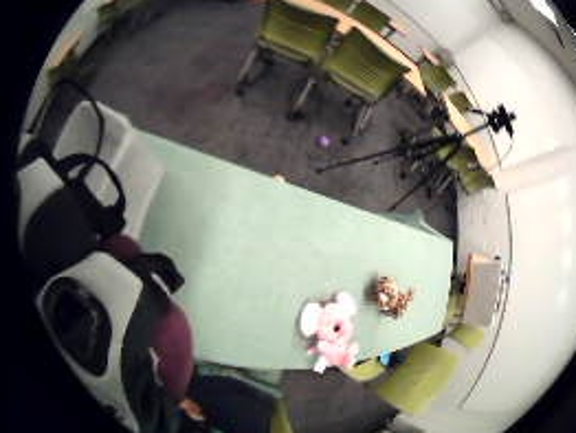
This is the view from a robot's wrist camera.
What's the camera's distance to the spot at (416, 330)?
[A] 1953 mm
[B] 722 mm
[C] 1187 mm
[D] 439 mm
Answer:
D
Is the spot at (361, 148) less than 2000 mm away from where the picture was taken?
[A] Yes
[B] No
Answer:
A
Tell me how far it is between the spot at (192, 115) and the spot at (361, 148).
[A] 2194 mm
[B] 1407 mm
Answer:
B
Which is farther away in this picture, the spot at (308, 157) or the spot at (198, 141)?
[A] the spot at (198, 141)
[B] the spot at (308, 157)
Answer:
B
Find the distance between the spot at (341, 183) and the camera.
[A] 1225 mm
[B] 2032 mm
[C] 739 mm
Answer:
A
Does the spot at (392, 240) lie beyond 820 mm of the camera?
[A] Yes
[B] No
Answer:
B
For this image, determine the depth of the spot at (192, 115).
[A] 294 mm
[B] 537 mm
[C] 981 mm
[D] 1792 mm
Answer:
C
